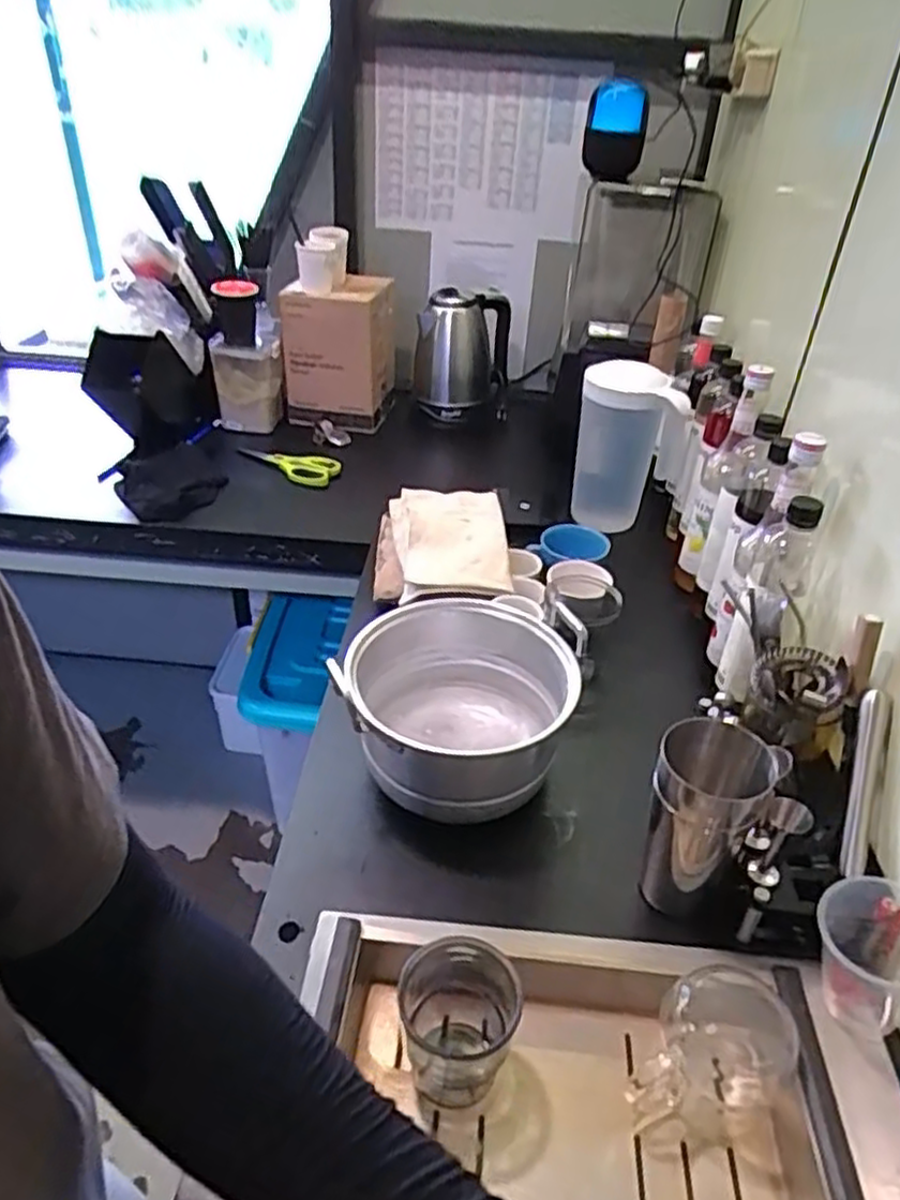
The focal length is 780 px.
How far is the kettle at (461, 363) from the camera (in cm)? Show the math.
Edges: (455, 287), (455, 424)
Actual size: about 25.9 cm
Size in pixels = 424 - 287 = 137 px
Depth = focal length * actual size / size in pixels = 780 * 25.9 / 137 = 147.5 cm
